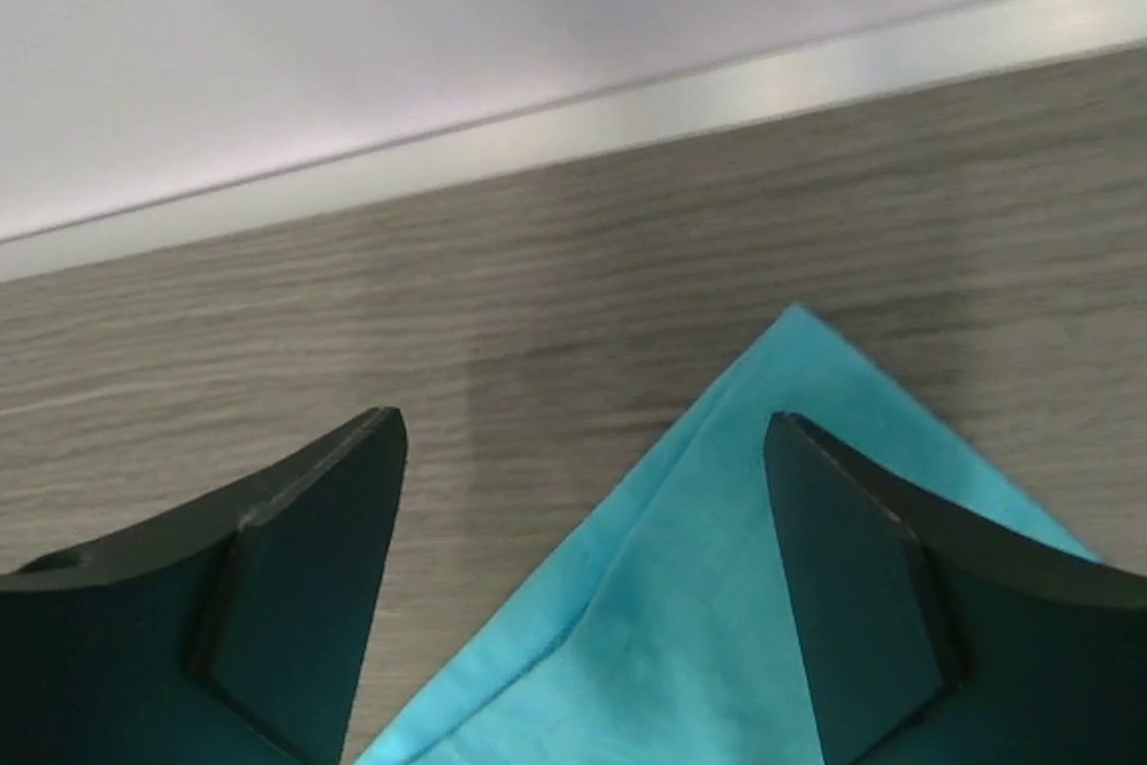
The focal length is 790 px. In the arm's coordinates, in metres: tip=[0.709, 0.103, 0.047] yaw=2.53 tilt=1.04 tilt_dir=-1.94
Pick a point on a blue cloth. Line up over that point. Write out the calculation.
Blue cloth: at (635, 685)
Where the gripper would land: (612, 434)
Error right in the picture: about 0.005 m
Error up in the picture: about -0.050 m
Picture right, in the arm's axes = (cos(yaw), sin(yaw)) = (cos(2.53), sin(2.53)) = (-0.819, 0.574)
Picture up, in the arm's axes = (-sin(yaw), cos(yaw)) = (-0.574, -0.819)
Move = error right * picture right + error up * picture up = 0.005 * (-0.819, 0.574) + (-0.050) * (-0.574, -0.819) = (0.025, 0.044) m
Goal = tip + move = (0.709, 0.103) + (0.025, 0.044) = (0.734, 0.147) m
Length of the move = sqrt(0.025^2 + 0.044^2) = 0.051 m
Lined up before moving (within 0.02 m)? 0.051 >= 0.02, so no
